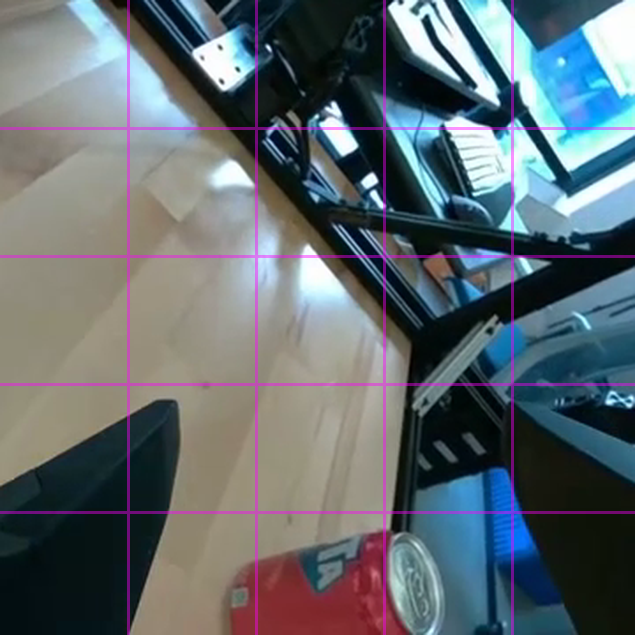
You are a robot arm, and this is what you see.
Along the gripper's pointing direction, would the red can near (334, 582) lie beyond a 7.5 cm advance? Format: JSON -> {"answer": true}
